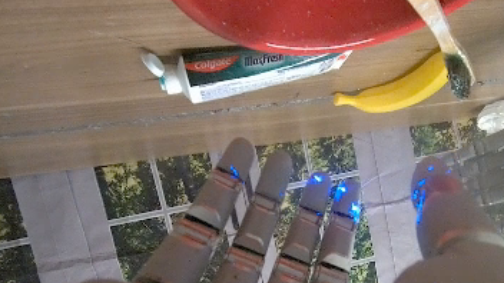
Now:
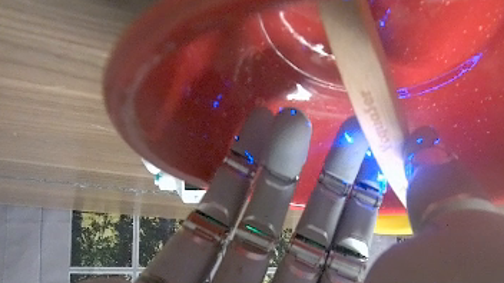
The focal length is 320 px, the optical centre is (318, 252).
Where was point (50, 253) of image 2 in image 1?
[87, 211]
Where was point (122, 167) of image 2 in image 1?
[127, 89]
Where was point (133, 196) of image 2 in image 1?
[145, 129]
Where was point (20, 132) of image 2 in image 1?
[28, 62]
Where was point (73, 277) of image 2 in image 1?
[114, 230]
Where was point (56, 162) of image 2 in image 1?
[67, 98]
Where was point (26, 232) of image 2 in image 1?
[60, 196]
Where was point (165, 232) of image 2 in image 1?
[182, 170]
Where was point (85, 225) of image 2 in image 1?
[109, 178]
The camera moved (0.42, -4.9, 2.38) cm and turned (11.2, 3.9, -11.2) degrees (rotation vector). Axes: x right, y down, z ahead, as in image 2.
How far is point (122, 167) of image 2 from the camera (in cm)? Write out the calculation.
Same point in image 1: (127, 89)
Lens distortion: small, but non-square pixels can throw off triangulation
Depth by eye ≈ 32.4 cm
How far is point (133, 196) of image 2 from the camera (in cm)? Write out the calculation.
Same point in image 1: (145, 129)
Lens distortion: small, but non-square pixels can throw off triangulation
Depth by eye ≈ 46.5 cm
